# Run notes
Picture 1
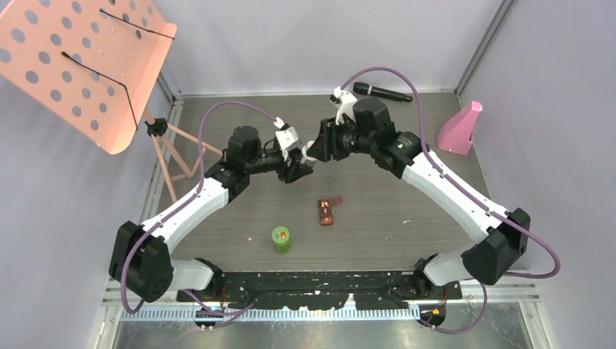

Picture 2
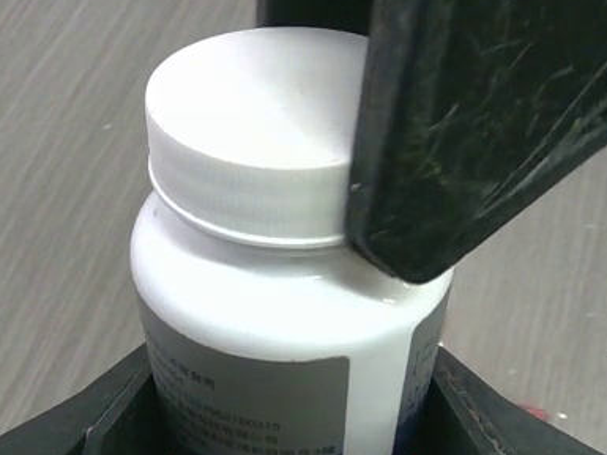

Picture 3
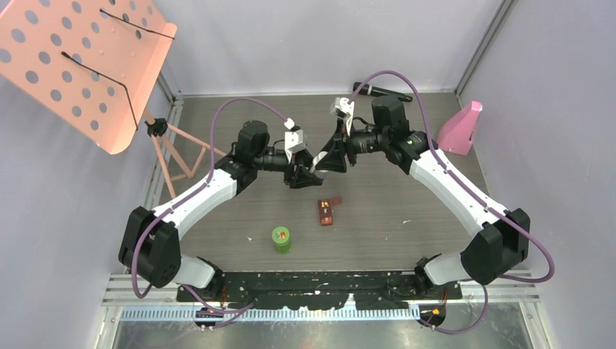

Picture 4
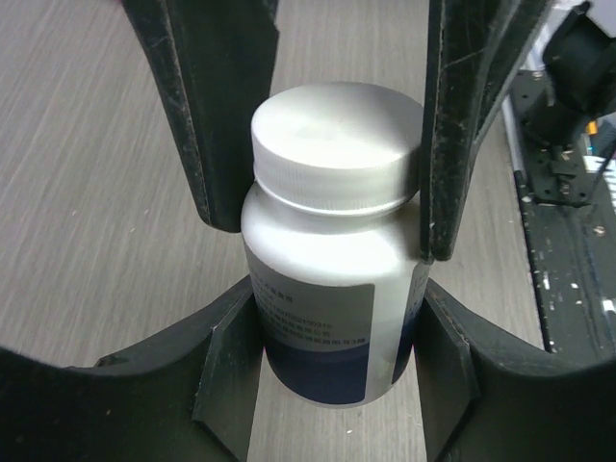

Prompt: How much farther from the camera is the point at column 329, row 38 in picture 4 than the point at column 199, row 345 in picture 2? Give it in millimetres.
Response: 442 mm.

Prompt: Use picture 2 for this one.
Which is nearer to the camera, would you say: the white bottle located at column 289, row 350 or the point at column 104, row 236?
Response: The white bottle located at column 289, row 350.

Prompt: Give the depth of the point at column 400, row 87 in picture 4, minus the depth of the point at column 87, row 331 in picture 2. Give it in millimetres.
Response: 128 mm.

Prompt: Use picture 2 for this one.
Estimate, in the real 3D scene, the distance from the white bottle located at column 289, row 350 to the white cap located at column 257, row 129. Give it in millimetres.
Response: 30 mm.

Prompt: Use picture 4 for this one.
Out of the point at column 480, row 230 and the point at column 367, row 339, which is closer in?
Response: The point at column 367, row 339.

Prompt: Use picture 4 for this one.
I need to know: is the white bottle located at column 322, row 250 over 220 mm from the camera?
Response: Nope.

